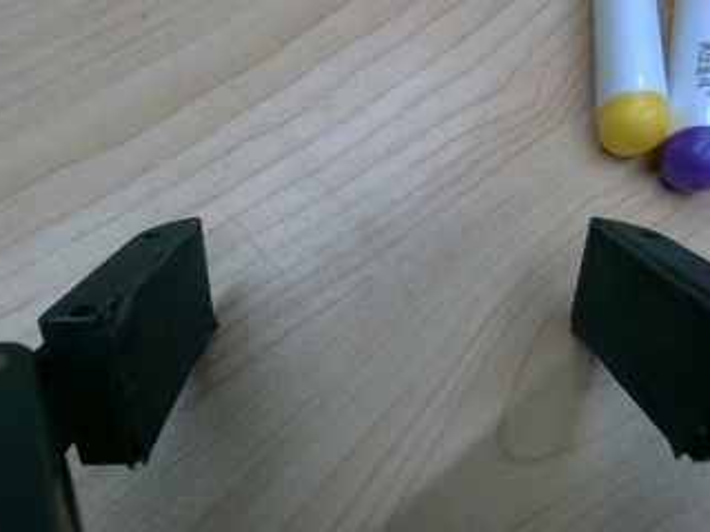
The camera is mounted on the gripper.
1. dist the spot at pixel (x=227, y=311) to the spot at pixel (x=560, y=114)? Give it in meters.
Somewhere around 0.096 m.
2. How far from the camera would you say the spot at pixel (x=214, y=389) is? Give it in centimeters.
The depth is 9.6 cm.
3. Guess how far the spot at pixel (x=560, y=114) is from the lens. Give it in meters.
0.123 m from the camera.
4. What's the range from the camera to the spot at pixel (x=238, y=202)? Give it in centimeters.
Looks like 11.3 cm.
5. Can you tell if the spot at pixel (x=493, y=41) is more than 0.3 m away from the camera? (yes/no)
No.
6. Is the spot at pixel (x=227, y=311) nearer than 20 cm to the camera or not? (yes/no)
Yes.
